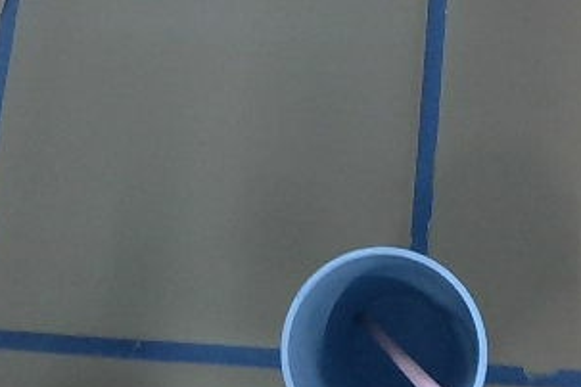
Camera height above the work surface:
0.45 metres
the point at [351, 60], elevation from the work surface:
0.00 metres
